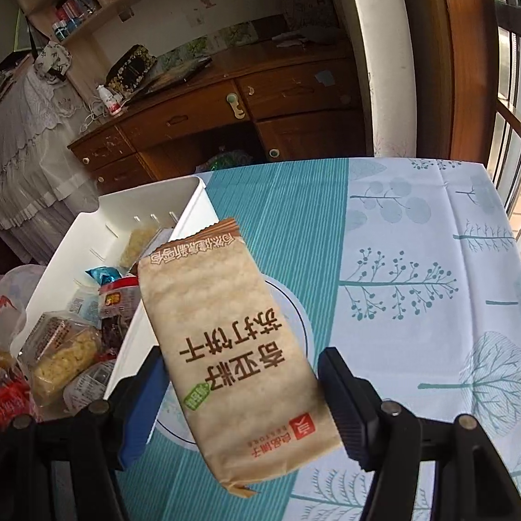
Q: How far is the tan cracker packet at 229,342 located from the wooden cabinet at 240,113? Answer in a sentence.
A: Going straight from the tan cracker packet at 229,342 to the wooden cabinet at 240,113 covers 831 mm.
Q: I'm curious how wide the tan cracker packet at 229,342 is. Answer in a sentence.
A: The span of the tan cracker packet at 229,342 from edge to edge is 56 mm.
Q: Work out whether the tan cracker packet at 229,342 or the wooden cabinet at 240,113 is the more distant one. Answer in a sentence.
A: Comparing the wooden cabinet at 240,113 and the tan cracker packet at 229,342, the more distant object is the wooden cabinet.
